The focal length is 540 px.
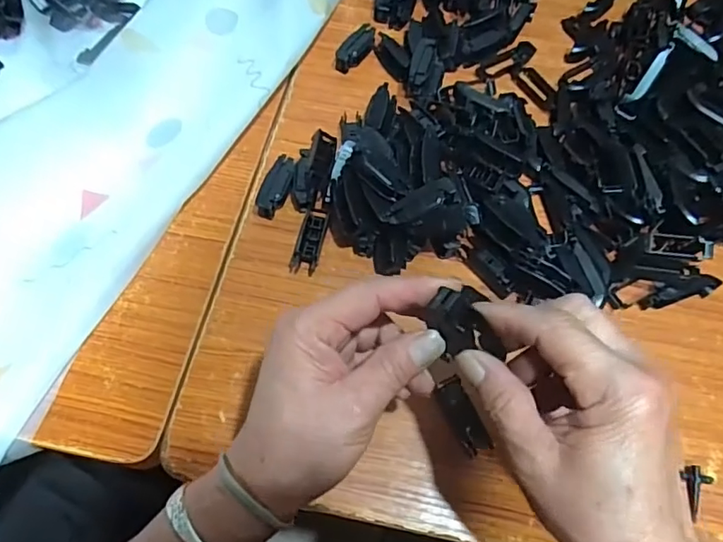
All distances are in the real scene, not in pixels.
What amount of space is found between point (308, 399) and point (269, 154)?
0.796 feet

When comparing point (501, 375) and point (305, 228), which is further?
point (305, 228)

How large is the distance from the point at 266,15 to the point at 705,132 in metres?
0.358

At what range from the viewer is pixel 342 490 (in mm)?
324

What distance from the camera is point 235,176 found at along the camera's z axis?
0.423 metres

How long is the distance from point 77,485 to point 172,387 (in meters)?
0.173

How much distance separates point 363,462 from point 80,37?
0.436 meters

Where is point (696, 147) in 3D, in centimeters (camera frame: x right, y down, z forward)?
(24.6, -9.1, 39.7)

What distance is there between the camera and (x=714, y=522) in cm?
32.0

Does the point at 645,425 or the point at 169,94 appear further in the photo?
the point at 169,94

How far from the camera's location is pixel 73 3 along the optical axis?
478mm

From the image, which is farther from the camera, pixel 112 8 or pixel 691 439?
pixel 112 8

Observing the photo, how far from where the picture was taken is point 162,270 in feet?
1.265

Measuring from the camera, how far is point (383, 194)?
376 mm

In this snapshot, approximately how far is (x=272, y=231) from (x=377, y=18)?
9.30 inches

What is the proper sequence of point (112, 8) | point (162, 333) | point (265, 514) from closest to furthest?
1. point (265, 514)
2. point (162, 333)
3. point (112, 8)

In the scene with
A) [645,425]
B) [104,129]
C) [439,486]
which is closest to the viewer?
[645,425]

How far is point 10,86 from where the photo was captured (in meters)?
0.436

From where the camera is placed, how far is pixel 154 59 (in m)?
0.438

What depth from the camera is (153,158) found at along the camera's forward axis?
16.18 inches

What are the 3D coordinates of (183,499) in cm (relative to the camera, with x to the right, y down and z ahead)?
(-8.4, 10.7, 25.5)

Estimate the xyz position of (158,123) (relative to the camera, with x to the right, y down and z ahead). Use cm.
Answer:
(-16.0, -11.6, 42.7)

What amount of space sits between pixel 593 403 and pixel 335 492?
0.167 m
